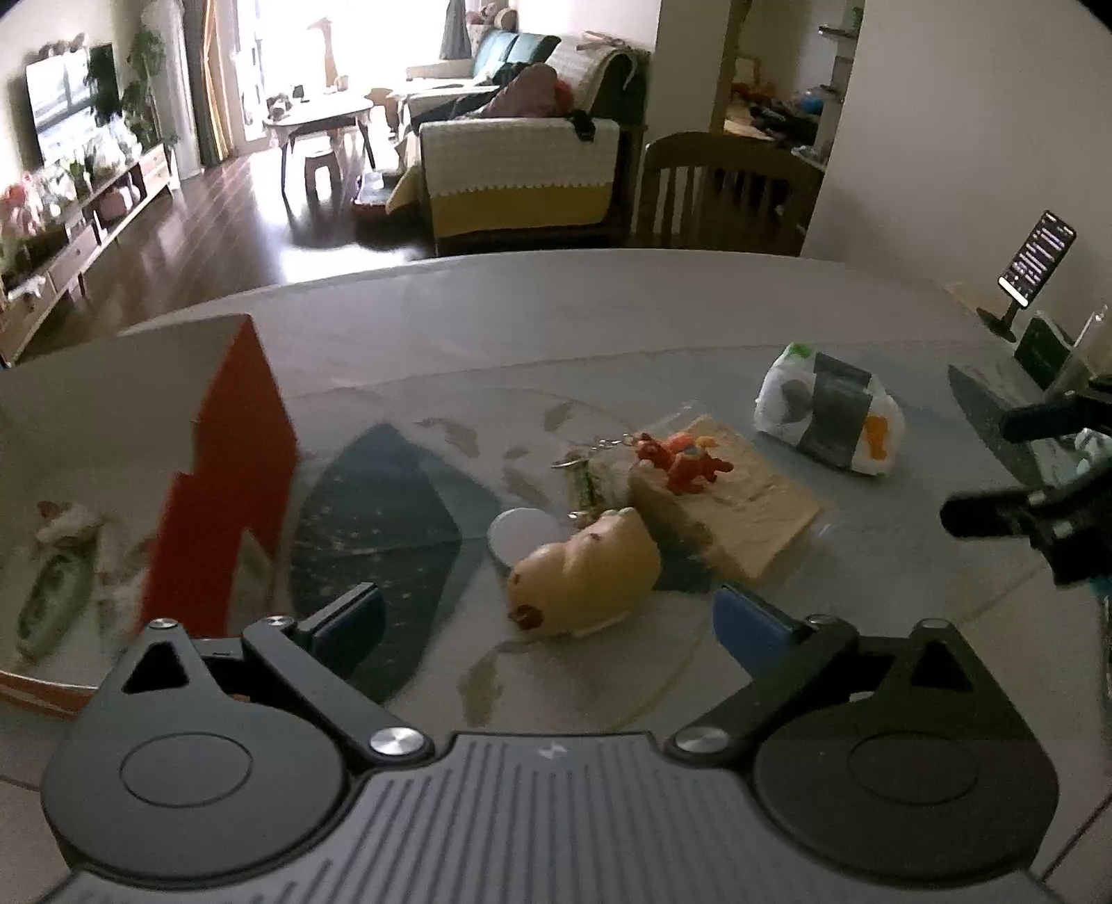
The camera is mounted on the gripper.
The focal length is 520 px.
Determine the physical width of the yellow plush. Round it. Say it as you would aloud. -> Four centimetres
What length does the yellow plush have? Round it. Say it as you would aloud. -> Seven centimetres
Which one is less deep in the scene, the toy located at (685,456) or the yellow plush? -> The yellow plush
